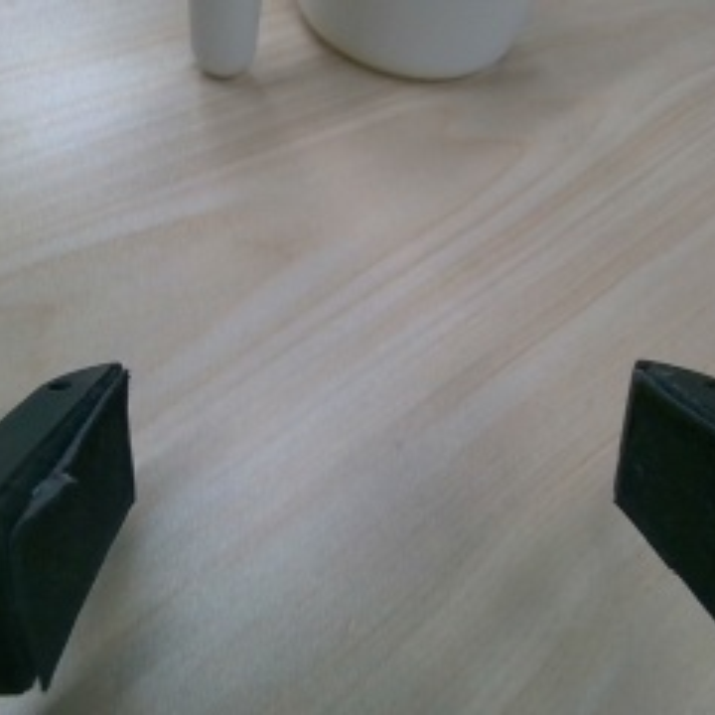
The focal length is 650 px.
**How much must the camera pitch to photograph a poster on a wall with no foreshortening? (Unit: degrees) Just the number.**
56

